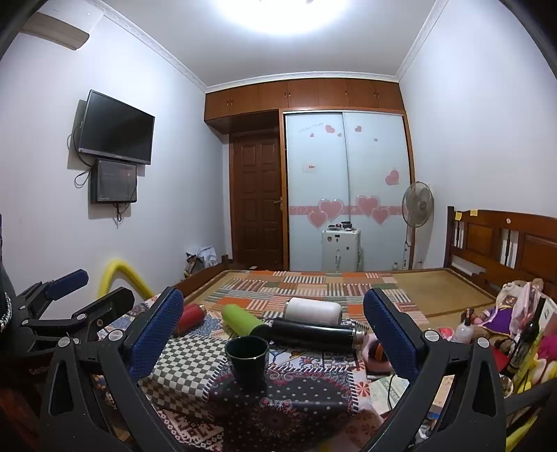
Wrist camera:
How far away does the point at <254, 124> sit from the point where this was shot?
2.75 m
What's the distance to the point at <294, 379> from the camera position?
0.33 m
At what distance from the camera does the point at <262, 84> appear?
2.26 m
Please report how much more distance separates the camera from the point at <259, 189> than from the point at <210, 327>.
2.55 m
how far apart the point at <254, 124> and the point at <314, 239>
1.78 m
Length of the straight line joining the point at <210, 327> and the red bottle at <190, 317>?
0.06 m
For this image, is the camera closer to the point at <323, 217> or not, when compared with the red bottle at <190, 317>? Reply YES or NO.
NO
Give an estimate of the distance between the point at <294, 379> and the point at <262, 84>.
2.88 m
